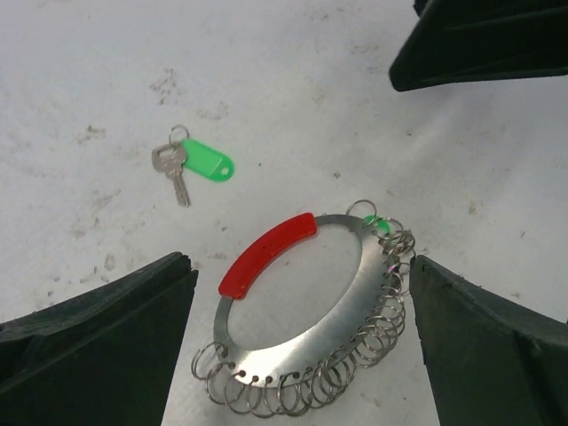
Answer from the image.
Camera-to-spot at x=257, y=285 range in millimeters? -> The camera is 255 mm from the spot at x=257, y=285.
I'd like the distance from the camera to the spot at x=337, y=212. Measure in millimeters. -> About 281 mm.
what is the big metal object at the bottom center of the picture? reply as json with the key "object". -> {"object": "metal key ring holder"}
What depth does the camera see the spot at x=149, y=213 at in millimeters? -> The spot at x=149, y=213 sits about 274 mm away.
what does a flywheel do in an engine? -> stores energy to smooth out rotation
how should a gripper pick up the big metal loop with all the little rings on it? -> grab it by the red sleeve and lift slowly so the little rings don't snag.
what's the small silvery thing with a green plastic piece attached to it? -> a key with a tag
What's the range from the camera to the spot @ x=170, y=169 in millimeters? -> 287 mm, roughly.
